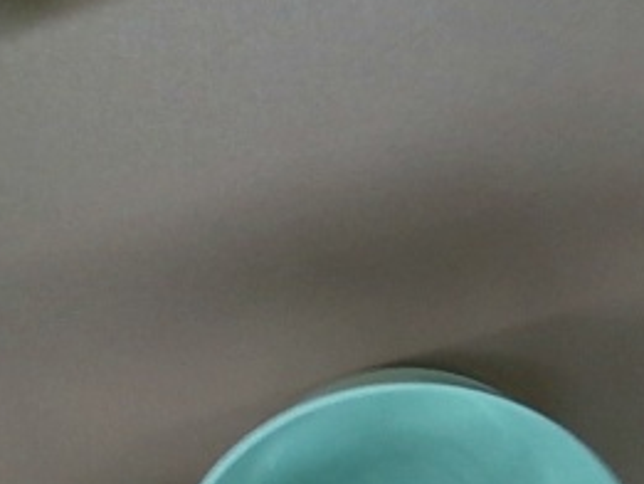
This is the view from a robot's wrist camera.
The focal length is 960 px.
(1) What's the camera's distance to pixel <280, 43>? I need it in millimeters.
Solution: Estimated at 246 millimeters.
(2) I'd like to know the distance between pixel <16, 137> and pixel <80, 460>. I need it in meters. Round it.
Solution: ~0.09 meters
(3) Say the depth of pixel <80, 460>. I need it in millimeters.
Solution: It's 274 millimeters away.
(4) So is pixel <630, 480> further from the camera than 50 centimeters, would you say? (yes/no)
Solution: no
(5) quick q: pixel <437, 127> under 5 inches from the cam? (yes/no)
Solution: no
